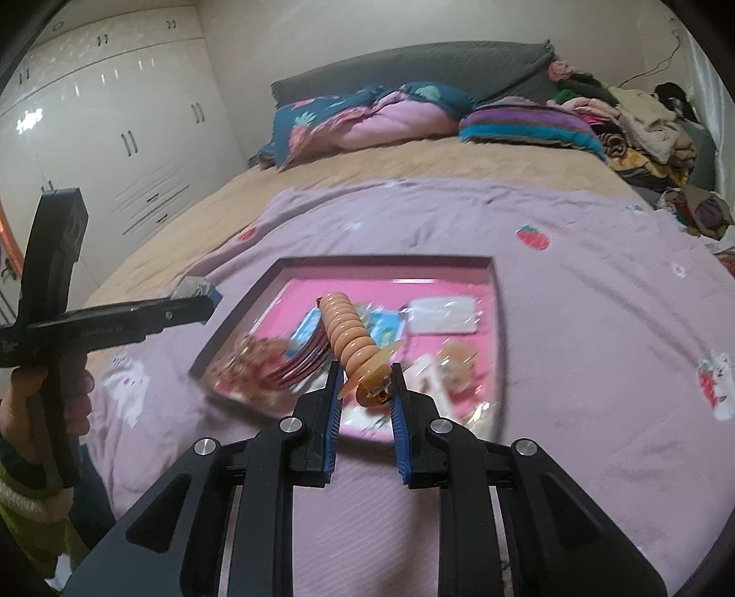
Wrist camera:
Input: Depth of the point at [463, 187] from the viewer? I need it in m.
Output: About 0.559 m
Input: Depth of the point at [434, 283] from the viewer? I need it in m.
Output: About 0.344 m
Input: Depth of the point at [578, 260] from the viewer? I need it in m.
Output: About 0.307 m
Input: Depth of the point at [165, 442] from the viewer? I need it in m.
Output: About 0.238 m
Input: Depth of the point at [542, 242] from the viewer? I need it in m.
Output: About 0.357 m
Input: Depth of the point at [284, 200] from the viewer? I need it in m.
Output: About 0.690 m
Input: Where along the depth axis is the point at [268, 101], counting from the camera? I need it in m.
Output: About 2.011 m
